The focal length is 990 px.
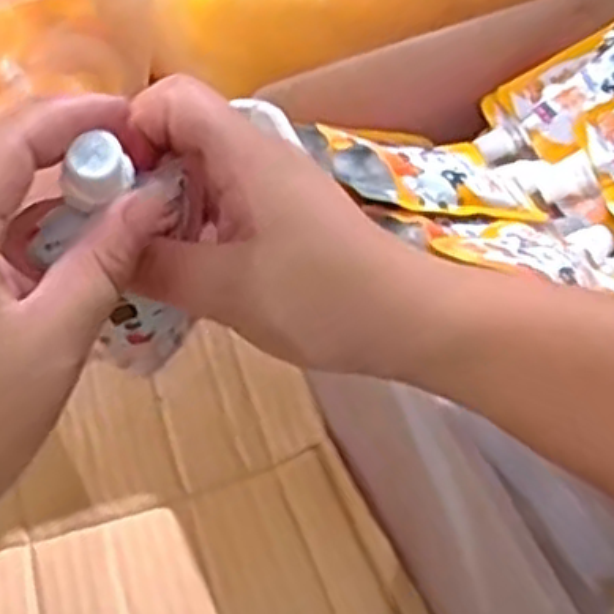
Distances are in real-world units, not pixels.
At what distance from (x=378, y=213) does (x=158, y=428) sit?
15.5cm

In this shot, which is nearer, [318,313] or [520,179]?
[318,313]

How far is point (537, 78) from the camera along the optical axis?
56.6 centimetres

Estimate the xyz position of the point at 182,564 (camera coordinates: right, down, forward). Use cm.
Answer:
(-5.6, 11.3, 45.3)

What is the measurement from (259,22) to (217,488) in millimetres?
240

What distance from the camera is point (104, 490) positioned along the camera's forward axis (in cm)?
47.6

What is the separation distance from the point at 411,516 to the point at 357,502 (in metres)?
0.036

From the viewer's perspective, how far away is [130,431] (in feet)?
1.621

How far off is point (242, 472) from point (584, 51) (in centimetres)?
30.1

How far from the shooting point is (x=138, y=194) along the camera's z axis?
26.1 centimetres

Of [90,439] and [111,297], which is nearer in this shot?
[111,297]

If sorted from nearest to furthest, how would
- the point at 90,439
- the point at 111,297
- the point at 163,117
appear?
the point at 111,297, the point at 163,117, the point at 90,439

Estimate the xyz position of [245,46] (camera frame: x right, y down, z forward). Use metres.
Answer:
(-0.034, -0.143, 0.530)

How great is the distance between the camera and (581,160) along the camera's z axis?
0.516 meters

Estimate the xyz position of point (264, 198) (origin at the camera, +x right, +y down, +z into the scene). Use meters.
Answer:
(-0.013, -0.032, 0.287)

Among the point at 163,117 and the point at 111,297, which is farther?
the point at 163,117

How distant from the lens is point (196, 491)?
47.9 centimetres

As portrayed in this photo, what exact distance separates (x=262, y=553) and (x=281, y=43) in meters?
0.268

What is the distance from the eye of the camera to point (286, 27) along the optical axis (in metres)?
0.527

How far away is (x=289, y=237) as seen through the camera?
29.1cm

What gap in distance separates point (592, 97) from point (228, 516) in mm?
294

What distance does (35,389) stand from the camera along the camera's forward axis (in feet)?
0.794

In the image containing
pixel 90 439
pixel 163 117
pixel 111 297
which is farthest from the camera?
pixel 90 439
